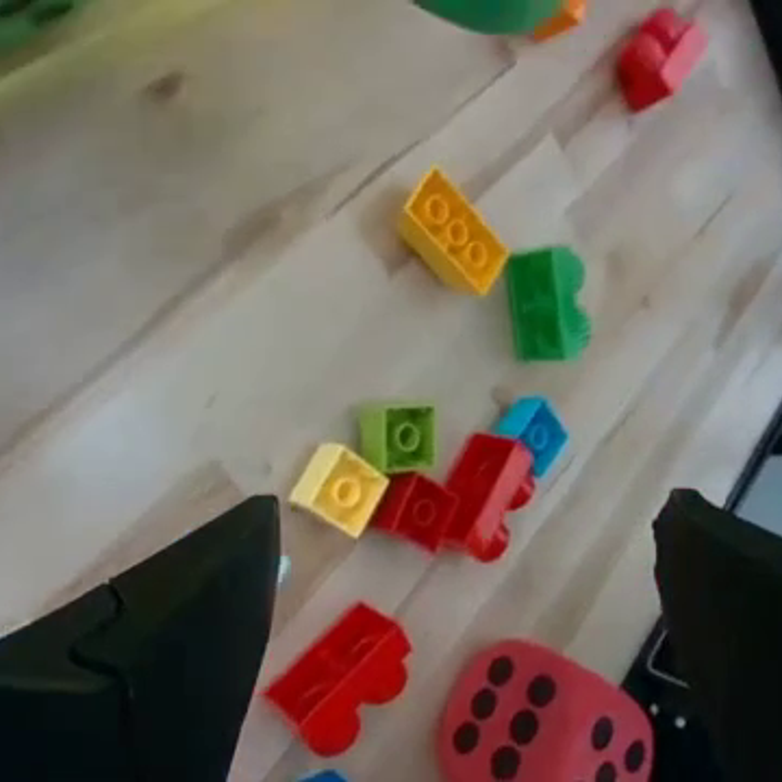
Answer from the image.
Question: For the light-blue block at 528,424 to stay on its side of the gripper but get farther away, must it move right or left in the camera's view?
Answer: Right.

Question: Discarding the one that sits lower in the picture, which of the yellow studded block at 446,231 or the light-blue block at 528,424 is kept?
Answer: The yellow studded block.

